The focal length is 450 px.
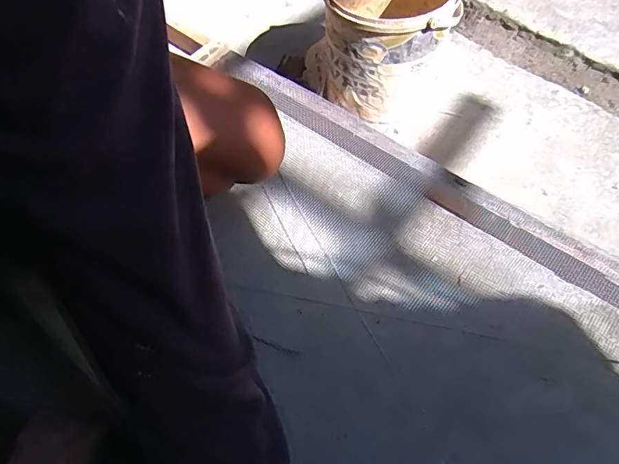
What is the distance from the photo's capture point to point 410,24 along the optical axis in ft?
1.75

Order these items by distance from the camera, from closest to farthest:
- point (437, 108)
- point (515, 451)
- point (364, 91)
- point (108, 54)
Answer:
point (108, 54), point (515, 451), point (364, 91), point (437, 108)

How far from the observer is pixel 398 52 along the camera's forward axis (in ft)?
1.85

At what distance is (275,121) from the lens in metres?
0.51

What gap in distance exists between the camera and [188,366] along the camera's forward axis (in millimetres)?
259

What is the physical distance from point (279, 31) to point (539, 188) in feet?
1.71

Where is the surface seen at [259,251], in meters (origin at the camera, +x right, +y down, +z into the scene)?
(-0.066, 0.025, 0.606)

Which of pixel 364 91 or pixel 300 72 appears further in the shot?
pixel 300 72

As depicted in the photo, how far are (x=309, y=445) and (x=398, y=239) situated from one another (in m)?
0.27

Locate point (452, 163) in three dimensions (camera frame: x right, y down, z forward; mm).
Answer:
(208, -101, 662)

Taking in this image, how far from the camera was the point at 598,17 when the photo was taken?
0.80 metres

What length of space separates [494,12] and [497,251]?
19.95 inches

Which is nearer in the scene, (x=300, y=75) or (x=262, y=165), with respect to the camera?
(x=262, y=165)

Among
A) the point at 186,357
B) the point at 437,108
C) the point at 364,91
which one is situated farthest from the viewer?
the point at 437,108

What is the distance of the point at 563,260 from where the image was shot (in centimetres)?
55.6

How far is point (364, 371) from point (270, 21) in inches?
26.12

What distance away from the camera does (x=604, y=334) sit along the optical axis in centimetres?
53.9

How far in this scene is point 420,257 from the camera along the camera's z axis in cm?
60.0

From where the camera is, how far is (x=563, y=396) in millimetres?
510

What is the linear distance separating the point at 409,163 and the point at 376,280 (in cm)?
16.4

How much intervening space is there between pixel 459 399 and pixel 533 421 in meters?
0.08

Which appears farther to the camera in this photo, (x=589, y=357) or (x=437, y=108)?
(x=437, y=108)

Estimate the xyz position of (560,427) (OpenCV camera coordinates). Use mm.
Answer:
(261, 202, 498)
